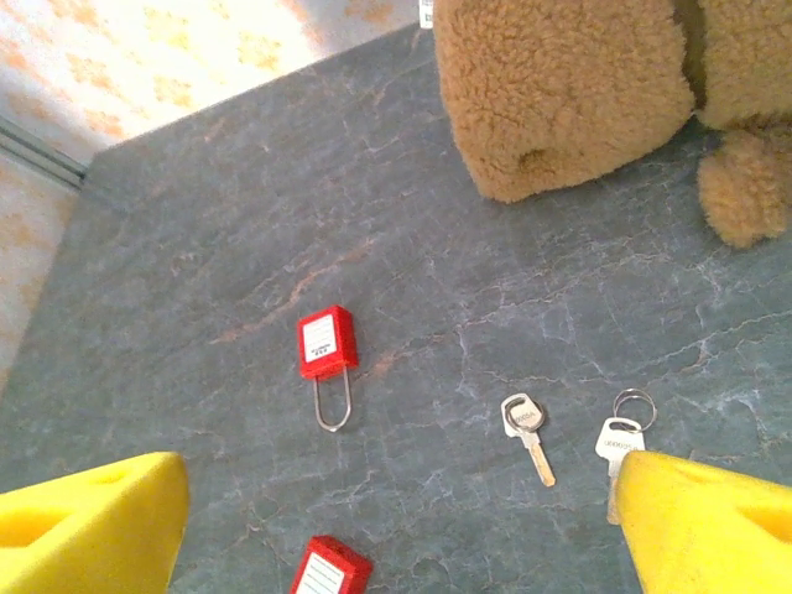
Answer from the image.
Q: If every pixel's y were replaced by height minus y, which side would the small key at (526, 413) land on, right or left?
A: right
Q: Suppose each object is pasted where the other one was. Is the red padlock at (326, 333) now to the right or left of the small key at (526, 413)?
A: right
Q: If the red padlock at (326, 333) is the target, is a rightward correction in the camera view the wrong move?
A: yes
